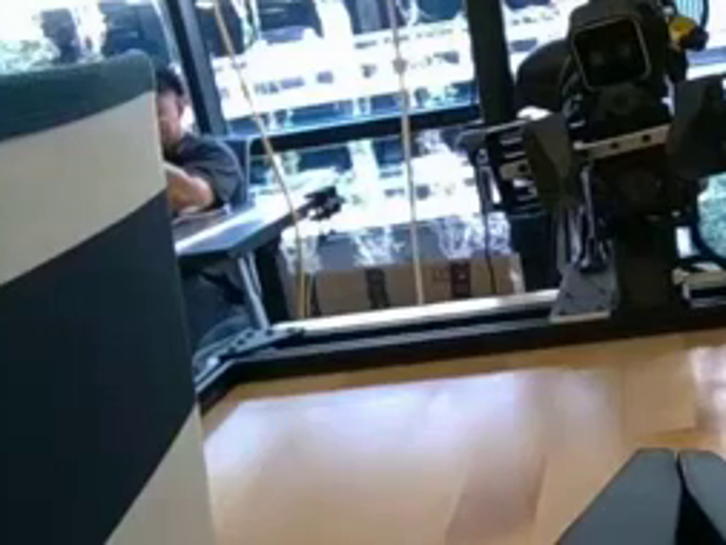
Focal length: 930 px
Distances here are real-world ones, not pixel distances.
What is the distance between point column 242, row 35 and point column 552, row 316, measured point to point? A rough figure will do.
2.7m

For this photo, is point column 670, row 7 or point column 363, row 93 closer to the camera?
point column 670, row 7

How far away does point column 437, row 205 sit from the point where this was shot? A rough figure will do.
3.4m

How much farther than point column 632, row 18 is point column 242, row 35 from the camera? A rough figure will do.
2.8m

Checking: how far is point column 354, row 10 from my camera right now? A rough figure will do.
3.3m

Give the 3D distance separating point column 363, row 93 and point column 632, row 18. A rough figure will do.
2.8m

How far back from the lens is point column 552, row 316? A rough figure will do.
0.8m

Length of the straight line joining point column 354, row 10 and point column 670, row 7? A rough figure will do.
2.7m

